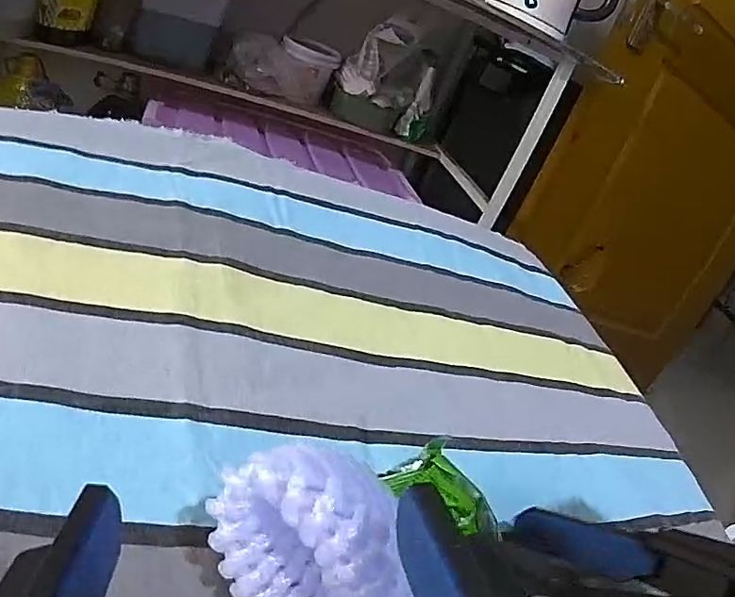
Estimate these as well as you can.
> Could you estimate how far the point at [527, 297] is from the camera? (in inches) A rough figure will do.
Close to 17 in.
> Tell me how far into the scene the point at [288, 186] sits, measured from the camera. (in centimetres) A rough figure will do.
The point at [288, 186] sits about 40 cm away.
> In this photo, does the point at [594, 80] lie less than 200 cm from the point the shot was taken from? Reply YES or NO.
YES
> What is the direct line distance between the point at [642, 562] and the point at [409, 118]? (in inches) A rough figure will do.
Approximately 44 in.
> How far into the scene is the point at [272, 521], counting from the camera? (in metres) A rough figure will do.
About 0.13 m from the camera.
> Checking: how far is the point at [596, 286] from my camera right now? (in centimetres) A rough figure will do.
I'd say 132 cm.
